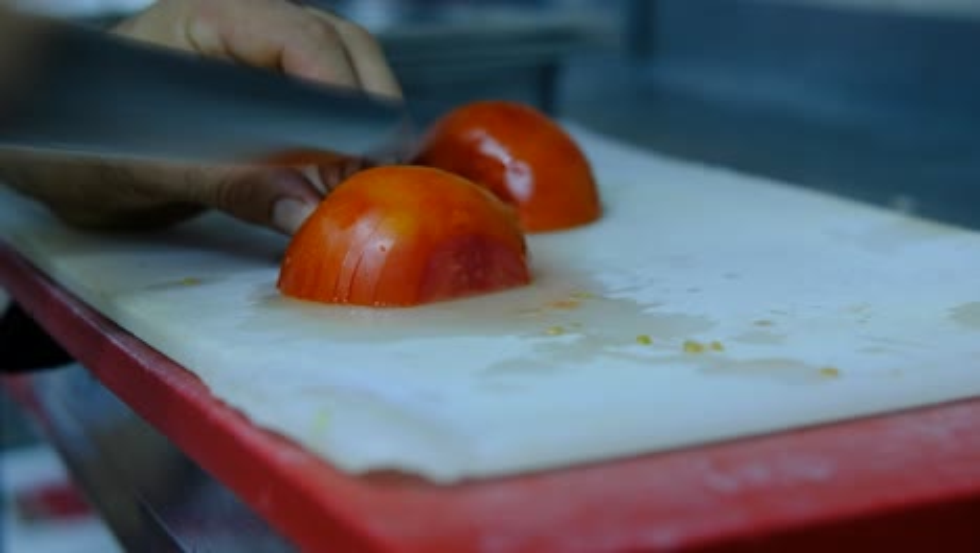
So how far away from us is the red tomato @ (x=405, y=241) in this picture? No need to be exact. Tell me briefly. Depth: 61 centimetres.
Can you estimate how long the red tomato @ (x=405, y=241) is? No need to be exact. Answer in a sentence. I make the red tomato @ (x=405, y=241) about 7 centimetres.
